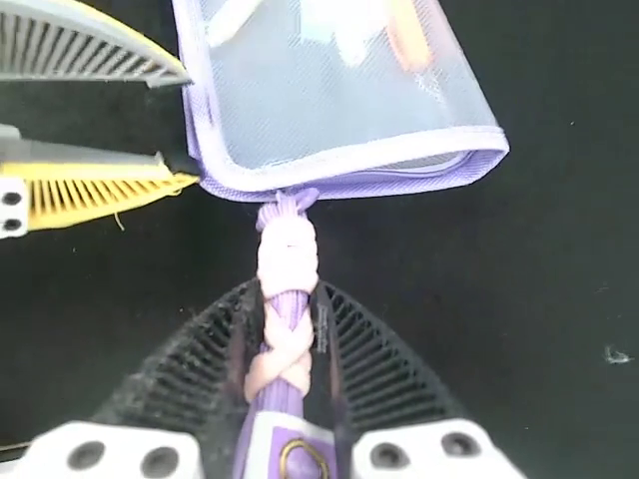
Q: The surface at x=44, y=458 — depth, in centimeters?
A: 7.2 cm from the camera.
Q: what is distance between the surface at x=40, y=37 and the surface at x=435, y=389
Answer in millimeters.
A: approx 143 mm
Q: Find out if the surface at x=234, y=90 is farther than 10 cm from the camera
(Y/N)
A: Y
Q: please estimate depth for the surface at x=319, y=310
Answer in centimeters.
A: Looks like 12.5 cm.
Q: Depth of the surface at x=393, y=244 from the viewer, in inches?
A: Somewhere near 12.3 in.
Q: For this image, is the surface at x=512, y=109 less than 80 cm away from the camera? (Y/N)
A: Y
